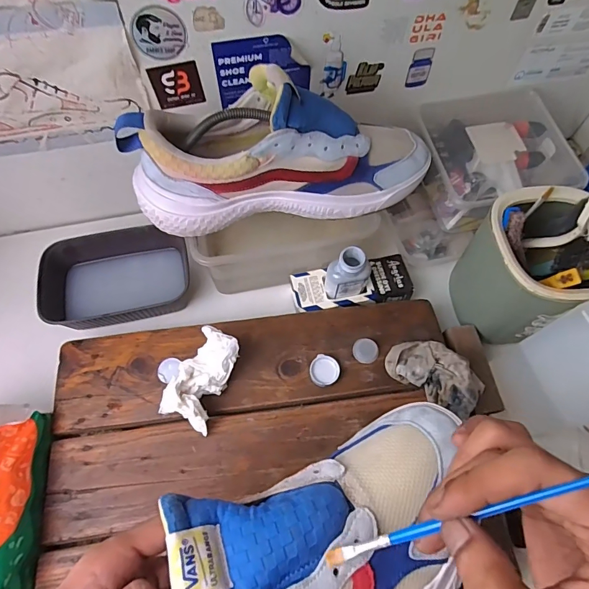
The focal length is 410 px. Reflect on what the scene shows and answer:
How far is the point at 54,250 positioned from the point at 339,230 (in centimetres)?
35.0

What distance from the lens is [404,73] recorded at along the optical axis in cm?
46.8

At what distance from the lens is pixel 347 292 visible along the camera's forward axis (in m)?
0.481

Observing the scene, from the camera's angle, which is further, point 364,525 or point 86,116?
point 86,116

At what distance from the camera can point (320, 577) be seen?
21.6 cm

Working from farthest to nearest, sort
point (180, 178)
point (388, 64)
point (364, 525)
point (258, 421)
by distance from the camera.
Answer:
point (388, 64), point (258, 421), point (180, 178), point (364, 525)

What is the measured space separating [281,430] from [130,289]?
269 millimetres

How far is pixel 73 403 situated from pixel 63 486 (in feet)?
0.254

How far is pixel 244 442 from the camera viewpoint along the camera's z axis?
40.2 cm

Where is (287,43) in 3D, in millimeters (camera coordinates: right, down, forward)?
(-7, -250, 406)

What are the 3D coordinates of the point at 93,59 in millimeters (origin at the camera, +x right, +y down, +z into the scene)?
(-186, -217, 378)

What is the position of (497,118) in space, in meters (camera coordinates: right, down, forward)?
(0.267, -0.231, 0.537)

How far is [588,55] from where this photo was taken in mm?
509

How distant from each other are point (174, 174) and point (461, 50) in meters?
0.349

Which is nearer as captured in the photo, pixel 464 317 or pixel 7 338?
pixel 464 317

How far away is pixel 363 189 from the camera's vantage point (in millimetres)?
415

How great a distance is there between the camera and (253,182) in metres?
0.386

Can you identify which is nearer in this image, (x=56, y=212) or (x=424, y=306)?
(x=424, y=306)

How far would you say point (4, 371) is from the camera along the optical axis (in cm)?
53.9

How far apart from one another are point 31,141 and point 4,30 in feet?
0.405

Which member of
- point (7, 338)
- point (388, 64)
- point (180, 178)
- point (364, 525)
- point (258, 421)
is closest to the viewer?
point (364, 525)

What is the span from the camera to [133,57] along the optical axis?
0.384 metres

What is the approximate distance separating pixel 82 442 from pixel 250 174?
12.19 inches
